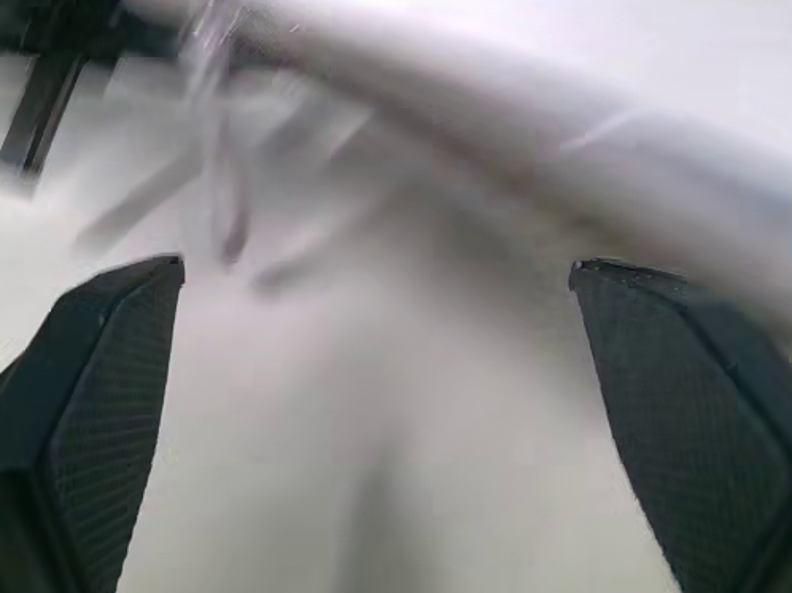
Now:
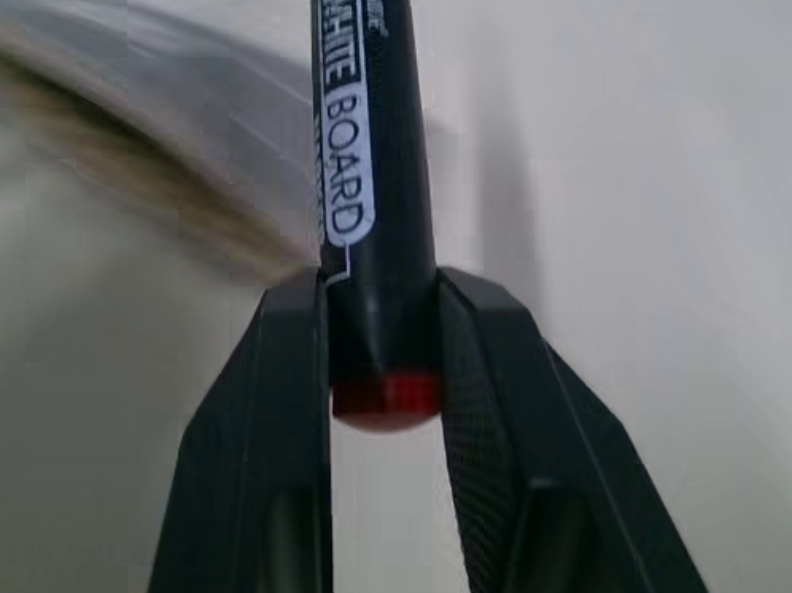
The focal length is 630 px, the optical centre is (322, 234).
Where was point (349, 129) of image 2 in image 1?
moved
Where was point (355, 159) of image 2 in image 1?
moved
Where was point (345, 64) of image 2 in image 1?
moved
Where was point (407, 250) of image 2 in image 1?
moved
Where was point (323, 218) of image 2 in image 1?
moved
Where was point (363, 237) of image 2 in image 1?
moved
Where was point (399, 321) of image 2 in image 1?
moved
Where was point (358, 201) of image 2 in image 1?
moved
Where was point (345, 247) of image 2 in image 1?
moved
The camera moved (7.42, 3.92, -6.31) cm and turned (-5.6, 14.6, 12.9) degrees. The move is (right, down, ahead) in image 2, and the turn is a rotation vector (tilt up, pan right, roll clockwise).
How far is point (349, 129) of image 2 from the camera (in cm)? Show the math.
Same point in image 1: it moved, so can't triangulate
Depth ≈ 10.2 cm
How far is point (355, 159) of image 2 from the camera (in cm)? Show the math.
Same point in image 1: it moved, so can't triangulate
Depth ≈ 10.0 cm
